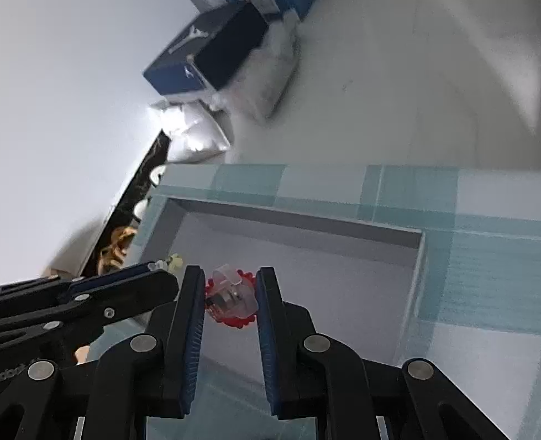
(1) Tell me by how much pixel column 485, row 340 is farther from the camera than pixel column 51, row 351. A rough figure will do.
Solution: 0.07 meters more distance.
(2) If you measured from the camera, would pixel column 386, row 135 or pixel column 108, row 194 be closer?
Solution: Pixel column 386, row 135 is closer to the camera.
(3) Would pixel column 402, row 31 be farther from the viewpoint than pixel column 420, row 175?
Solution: yes
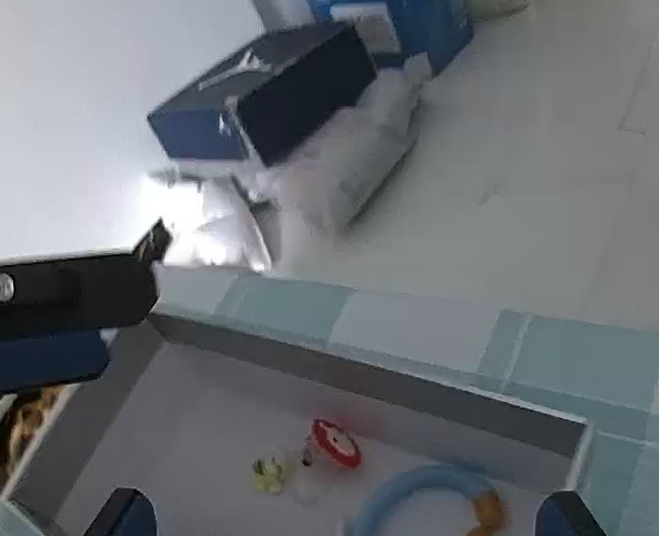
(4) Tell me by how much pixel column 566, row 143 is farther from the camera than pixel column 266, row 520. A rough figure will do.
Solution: 0.76 meters more distance.
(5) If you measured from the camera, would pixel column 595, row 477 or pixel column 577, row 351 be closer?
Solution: Pixel column 595, row 477 is closer to the camera.
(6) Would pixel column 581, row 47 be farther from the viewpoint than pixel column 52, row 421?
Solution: yes
